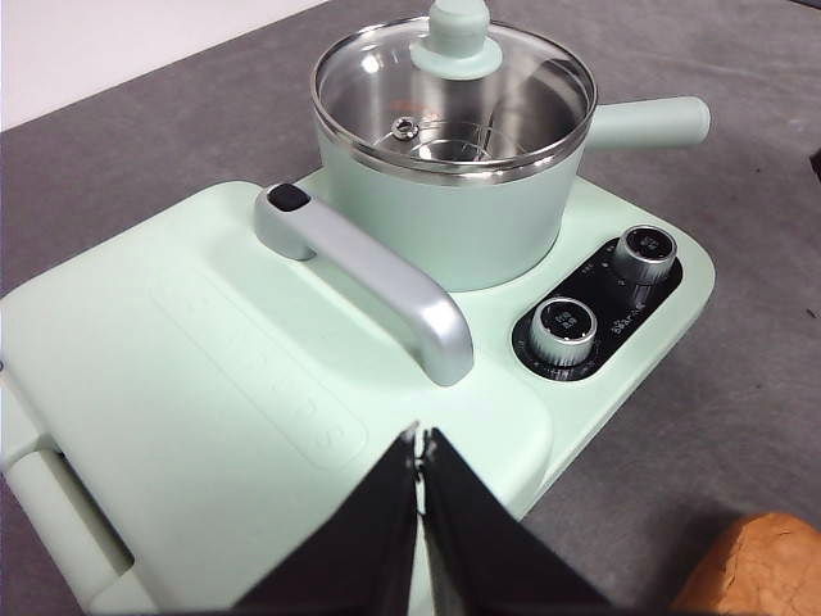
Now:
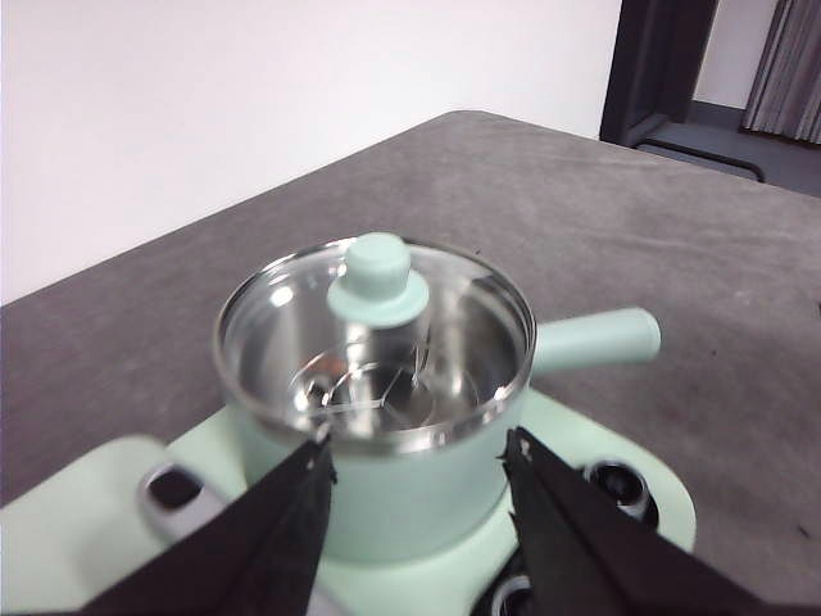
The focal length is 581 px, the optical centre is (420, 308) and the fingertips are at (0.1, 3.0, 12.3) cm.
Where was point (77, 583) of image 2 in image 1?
[210, 266]
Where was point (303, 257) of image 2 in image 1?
[389, 28]
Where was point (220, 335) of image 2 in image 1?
[317, 85]
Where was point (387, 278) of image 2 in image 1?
[468, 32]
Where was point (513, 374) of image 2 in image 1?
[570, 130]
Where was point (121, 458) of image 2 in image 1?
[231, 192]
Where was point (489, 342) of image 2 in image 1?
[548, 124]
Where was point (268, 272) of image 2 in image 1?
[361, 36]
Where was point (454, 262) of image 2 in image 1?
[525, 42]
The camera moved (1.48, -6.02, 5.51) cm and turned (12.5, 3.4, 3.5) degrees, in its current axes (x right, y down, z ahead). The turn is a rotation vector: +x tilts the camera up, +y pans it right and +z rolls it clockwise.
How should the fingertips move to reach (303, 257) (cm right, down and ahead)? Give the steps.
In image 1: (389, 28)
Lens distortion: small
Without the rotation = (389, 28) rotated by (-12.5, -3.4, -3.5) degrees = (346, 173)
Disparity in y = 173 - 257 = -84 px
Pixels from centre = 173 - 308 = -135 px
Depth = (focal length * move down - pixels from centre * move ahead) / disparity = (581 * (-6.02) - (-135) * 5.51) / (-84) = (-3497.62 - (-743.85)) / (-84) = -2753.77 / (-84) = 32.8 cm
Right of the camera = (x - centre x) * depth / focal length = (303 - 420) * 32.8 / 581 = -6.6 cm
Down from the camera = (y - centre y) * depth / focal length = (257 - 308) * 32.8 / 581 = -2.9 cm
From the fingertips = (right, down, depth) - fingertips = (-6.6, -2.9, 32.8) - (0.1, 3.0, 12.3) = (-6.7, -5.9, 20.5) cm
Between the fingers? no
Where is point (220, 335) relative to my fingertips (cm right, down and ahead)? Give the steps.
In image 1: (317, 85)
Lens distortion: small
Without the rotation = (317, 85) rotated by (-12.5, -3.4, -3.5) degrees = (279, 227)
Disparity in y = 227 - 335 = -108 px
Pixels from centre = 227 - 308 = -81 px
Depth = (focal length * move down - pixels from centre * move ahead) / disparity = (581 * (-6.02) - (-81) * 5.51) / (-108) = (-3497.62 - (-446.31)) / (-108) = -3051.31 / (-108) = 28.3 cm
Right of the camera = (x - centre x) * depth / focal length = (220 - 420) * 28.3 / 581 = -9.7 cm
Down from the camera = (y - centre y) * depth / focal length = (335 - 308) * 28.3 / 581 = 1.3 cm
From the fingertips = (right, down, depth) - fingertips = (-9.7, 1.3, 28.3) - (0.1, 3.0, 12.3) = (-9.8, -1.7, 16.0) cm
Between the fingers? no
